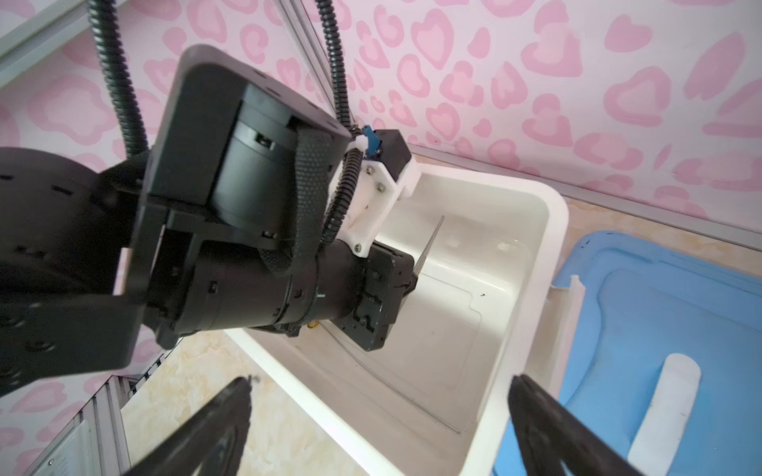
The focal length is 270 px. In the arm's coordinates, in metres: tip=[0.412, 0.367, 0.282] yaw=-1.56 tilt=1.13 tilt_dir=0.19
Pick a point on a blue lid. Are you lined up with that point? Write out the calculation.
Blue lid: at (665, 303)
Where the gripper would land, going straight down: (462, 427)
Offset right in the picture ≈ 0.230 m
Offset up in the picture ≈ 0.098 m
Picture right, in the arm's axes = (cos(yaw), sin(yaw)) = (cos(-1.56), sin(-1.56)) = (0.011, -1.000)
Picture up, in the arm's axes = (-sin(yaw), cos(yaw)) = (1.000, 0.011)
Move = offset right × picture right + offset up × picture up = 0.230 × (0.011, -1.000) + 0.098 × (1.000, 0.011) = (0.101, -0.229) m
Goal = tip + move = (0.412, 0.367) + (0.101, -0.229) = (0.513, 0.138) m
Length of the move = √(0.101² + (-0.229)²) = 0.250 m
Lined up (within 0.02 m)? 0.250 ≥ 0.02, so no
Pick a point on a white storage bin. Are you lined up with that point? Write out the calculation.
White storage bin: at (411, 402)
Where the gripper would land, going straight down: (462, 427)
Offset right in the picture ≈ -0.057 m
Offset up in the picture ≈ 0.026 m
Picture right, in the arm's axes = (cos(yaw), sin(yaw)) = (cos(-1.56), sin(-1.56)) = (0.011, -1.000)
Picture up, in the arm's axes = (-sin(yaw), cos(yaw)) = (1.000, 0.011)
Move = offset right × picture right + offset up × picture up = -0.057 × (0.011, -1.000) + 0.026 × (1.000, 0.011) = (0.025, 0.057) m
Goal = tip + move = (0.412, 0.367) + (0.025, 0.057) = (0.437, 0.424) m
Length of the move = √(0.025² + 0.057²) = 0.062 m
Lined up (within 0.02 m)? 0.062 ≥ 0.02, so no
